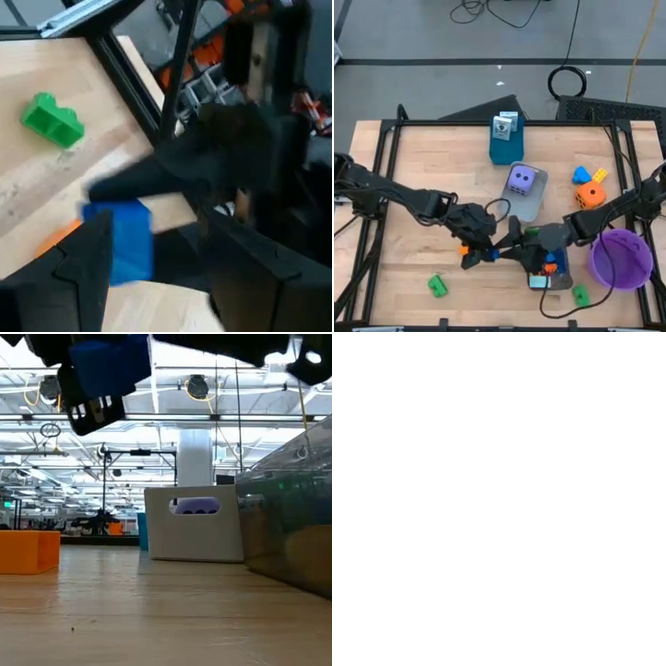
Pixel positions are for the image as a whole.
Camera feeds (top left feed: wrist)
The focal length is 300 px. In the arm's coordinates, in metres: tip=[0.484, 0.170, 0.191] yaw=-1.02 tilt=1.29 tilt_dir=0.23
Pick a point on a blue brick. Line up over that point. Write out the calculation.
Blue brick: pixel (122, 239)
Spot straight below the gripper: (133, 229)
Offset right in the picture ≈ 0.001 m
Offset up in the picture ≈ -0.001 m
Picture right, in the arm's axes = (cos(yaw), sin(yaw)) = (cos(-1.02), sin(-1.02)) = (0.523, -0.852)
Picture up, in the arm's axes = (-sin(yaw), cos(yaw)) = (0.852, 0.523)
Move = offset right × picture right + offset up × picture up = 0.001 × (0.523, -0.852) + (-0.001) × (0.852, 0.523) = (0.000, -0.001) m
Target = tip + move = (0.484, 0.170) + (0.000, -0.001) = (0.484, 0.169) m
Length of the move = √(0.000² + (-0.001)²) = 0.001 m
Already lined up (within 0.02 m)? 0.001 < 0.02, so yes
